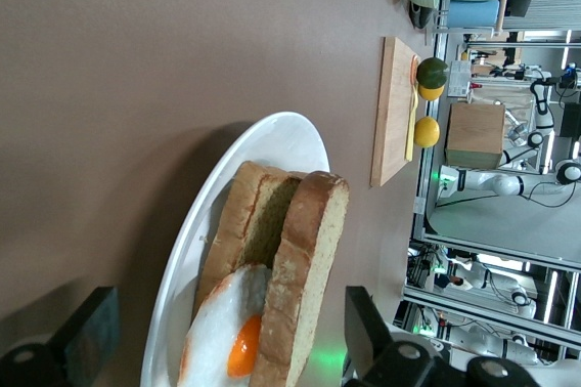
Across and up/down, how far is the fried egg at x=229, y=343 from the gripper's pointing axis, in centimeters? Move the gripper 0.4 centimeters to the left and 4.8 centimeters down.
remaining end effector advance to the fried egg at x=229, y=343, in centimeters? Roughly 4.3 centimeters ahead of the tips.
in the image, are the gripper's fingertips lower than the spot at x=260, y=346 No.
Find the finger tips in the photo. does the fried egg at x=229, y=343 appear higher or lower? In the photo, the fried egg at x=229, y=343 appears lower than the finger tips.
